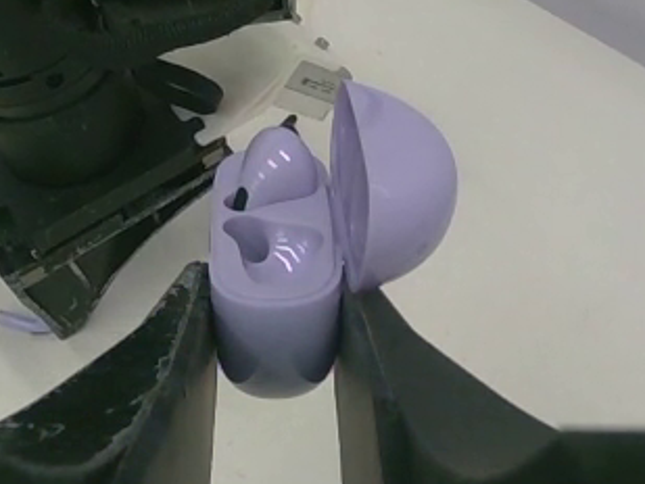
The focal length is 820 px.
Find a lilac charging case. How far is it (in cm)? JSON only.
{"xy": [360, 228], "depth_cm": 11.9}
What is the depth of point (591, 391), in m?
0.388
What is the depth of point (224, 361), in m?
0.126
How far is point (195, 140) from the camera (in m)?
0.308
